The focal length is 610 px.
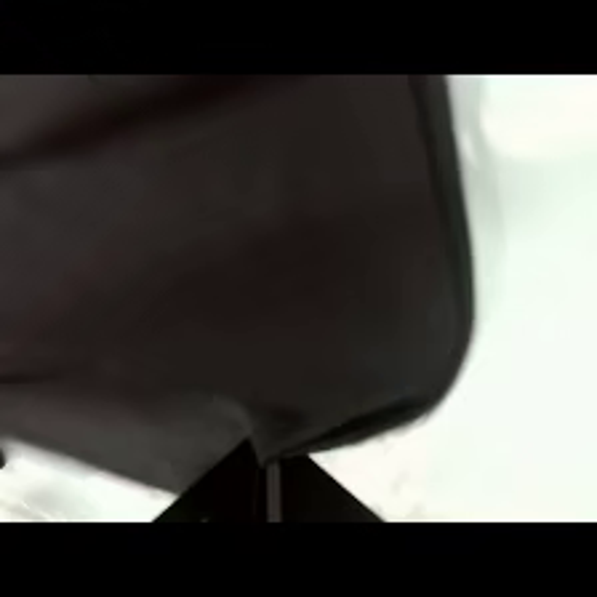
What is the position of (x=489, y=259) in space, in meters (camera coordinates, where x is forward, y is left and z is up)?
(0.191, -0.072, 0.023)

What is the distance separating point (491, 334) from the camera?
203 millimetres

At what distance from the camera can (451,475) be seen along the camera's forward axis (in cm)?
24.6

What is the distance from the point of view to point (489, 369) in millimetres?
210

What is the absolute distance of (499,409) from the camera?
215 mm

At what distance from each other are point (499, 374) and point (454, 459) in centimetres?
4.9

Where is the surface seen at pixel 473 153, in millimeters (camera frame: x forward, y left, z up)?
(178, -62, 52)

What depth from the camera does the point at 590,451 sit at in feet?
0.655

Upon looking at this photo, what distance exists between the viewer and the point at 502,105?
16.8 centimetres

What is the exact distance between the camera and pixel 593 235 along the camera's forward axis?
6.58 inches

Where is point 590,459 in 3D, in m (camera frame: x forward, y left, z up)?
(0.202, -0.109, -0.042)

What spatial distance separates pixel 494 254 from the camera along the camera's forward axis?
18.9 cm

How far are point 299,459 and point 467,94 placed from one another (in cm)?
11.3

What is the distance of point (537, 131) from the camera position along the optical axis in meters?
0.166
